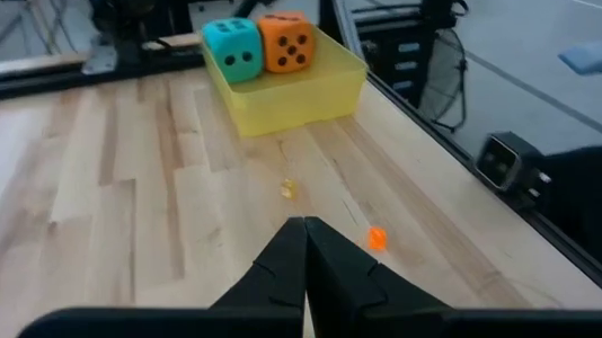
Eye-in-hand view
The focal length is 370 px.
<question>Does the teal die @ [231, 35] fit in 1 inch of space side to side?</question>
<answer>nope</answer>
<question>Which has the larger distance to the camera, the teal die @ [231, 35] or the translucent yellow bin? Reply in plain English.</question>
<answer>The teal die, it's more distant.</answer>
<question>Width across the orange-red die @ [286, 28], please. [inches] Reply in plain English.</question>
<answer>Close to 3.3 inches.</answer>
